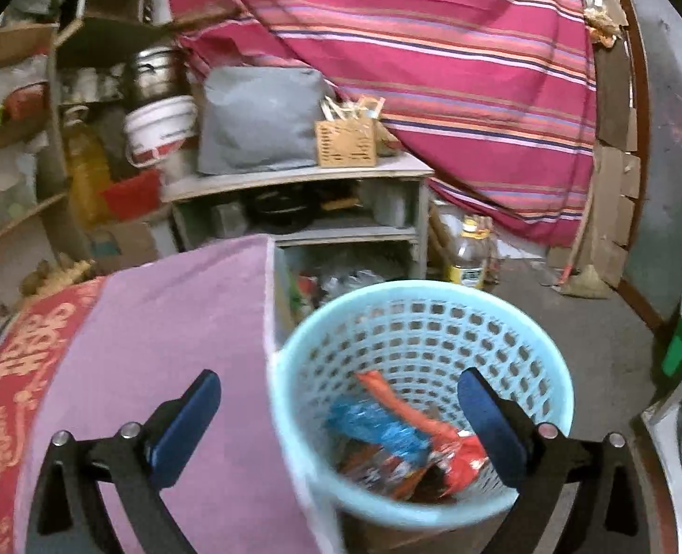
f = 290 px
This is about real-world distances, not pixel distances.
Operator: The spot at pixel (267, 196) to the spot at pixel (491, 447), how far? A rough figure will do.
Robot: 92 cm.
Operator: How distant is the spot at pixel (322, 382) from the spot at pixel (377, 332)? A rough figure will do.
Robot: 9 cm.
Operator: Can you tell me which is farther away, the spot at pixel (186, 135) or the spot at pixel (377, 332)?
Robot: The spot at pixel (186, 135).
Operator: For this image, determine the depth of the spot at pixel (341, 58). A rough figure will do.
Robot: 80 cm.
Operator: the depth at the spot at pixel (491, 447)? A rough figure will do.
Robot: 7 cm.
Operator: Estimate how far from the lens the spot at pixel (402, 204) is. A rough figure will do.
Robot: 78 cm.
